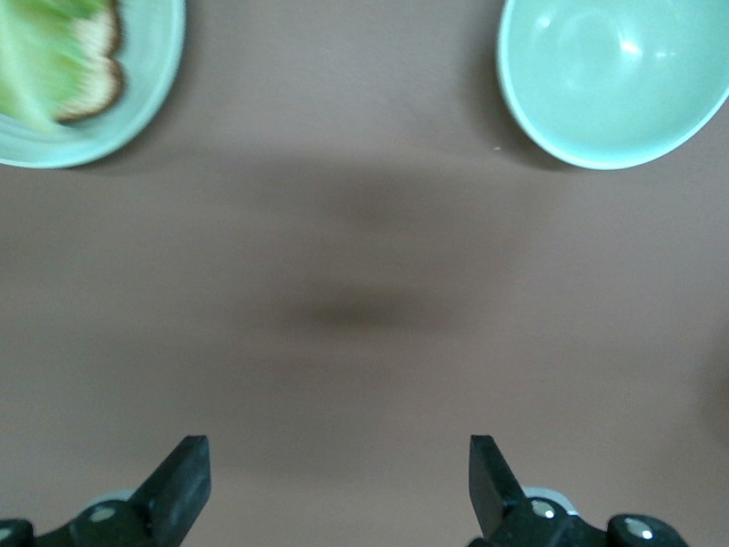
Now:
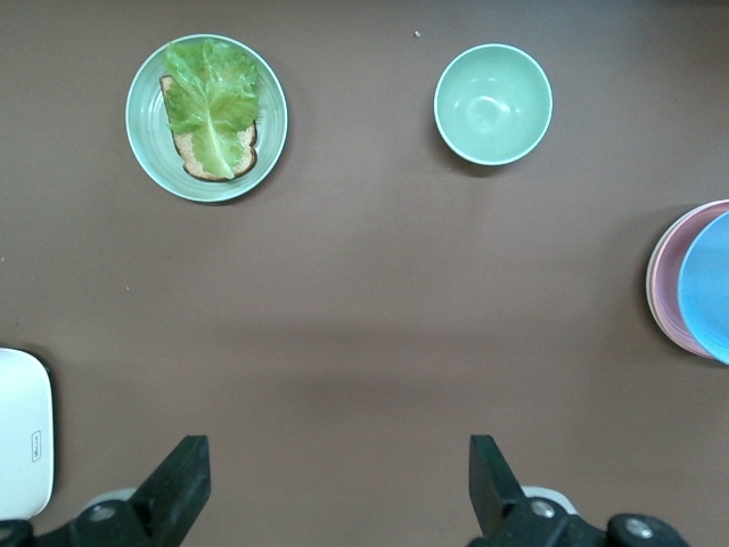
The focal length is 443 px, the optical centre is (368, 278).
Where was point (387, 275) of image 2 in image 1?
[362, 318]
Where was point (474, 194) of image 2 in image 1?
[532, 199]
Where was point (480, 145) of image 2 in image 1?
[566, 113]
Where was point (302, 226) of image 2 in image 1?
[217, 222]
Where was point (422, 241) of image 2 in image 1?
[427, 269]
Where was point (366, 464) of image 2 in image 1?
out of view
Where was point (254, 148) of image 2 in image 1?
[118, 61]
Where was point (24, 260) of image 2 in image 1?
out of view
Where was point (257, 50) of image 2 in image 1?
out of view
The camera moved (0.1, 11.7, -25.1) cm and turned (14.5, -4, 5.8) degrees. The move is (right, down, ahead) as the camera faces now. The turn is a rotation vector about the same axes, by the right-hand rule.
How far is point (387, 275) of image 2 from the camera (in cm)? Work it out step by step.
In image 1: (362, 318)
Lens distortion: small
Without the rotation = (362, 318) rotated by (-14.5, 4, -5.8) degrees = (404, 435)
Shift in y = 435 - 275 = 160 px
Pixels from centre = 435 - 278 = 157 px
Depth = (focal length · move down - pixels from centre · move ahead) / shift = (443 · 11.7 - 157 · (-25.1)) / 160 = (5183.1 - (-3940.7)) / 160 = 9123.8 / 160 = 57.0 cm
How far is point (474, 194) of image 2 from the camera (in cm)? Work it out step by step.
In image 1: (532, 199)
Lens distortion: small
Without the rotation = (532, 199) rotated by (-14.5, 4, -5.8) degrees = (562, 293)
Shift in y = 293 - 194 = 99 px
Pixels from centre = 293 - 278 = 15 px
Depth = (focal length · move down - pixels from centre · move ahead) / shift = (443 · 11.7 - 15 · (-25.1)) / 99 = (5183.1 - (-376.5)) / 99 = 5559.6 / 99 = 56.2 cm
